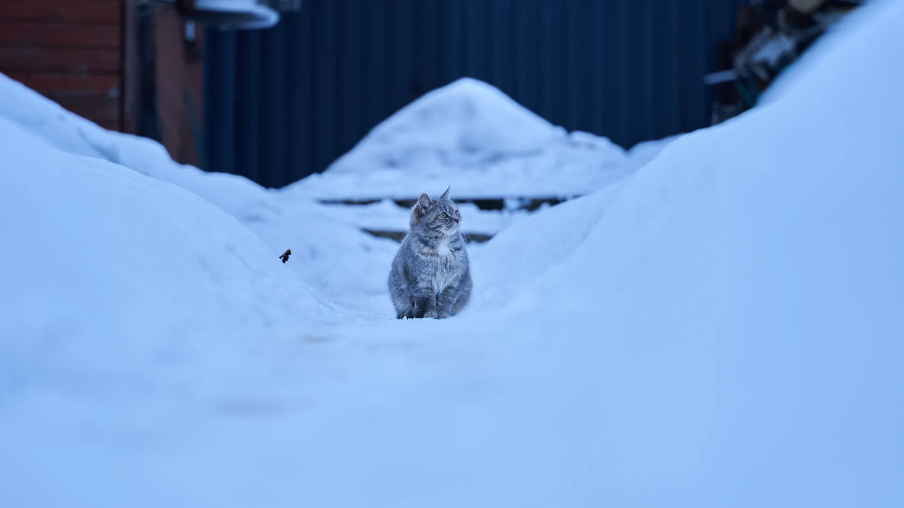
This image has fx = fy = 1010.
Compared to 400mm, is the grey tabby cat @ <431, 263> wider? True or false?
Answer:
False
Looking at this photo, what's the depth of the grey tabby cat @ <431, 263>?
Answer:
275.0cm
